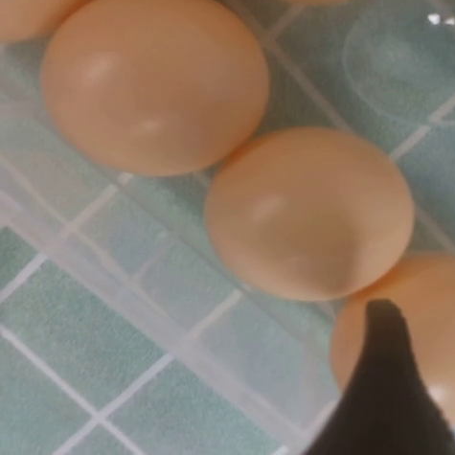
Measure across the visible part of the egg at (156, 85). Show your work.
Real span ≈ 5.0 cm
Edges: (42, 85), (268, 85)
Span in the image = 268 − 42 = 226 px
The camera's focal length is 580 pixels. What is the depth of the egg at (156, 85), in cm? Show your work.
Depth = focal length × real span / span in the image = 580 × 5.0 / 226 = 12.8 cm
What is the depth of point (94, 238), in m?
0.172
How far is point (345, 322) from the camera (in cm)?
14.8
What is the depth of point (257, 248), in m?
0.133
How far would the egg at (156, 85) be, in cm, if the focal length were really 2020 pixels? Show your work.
Depth = focal length × real span / span in the image = 2020 × 5.0 / 226 = 44.7 cm
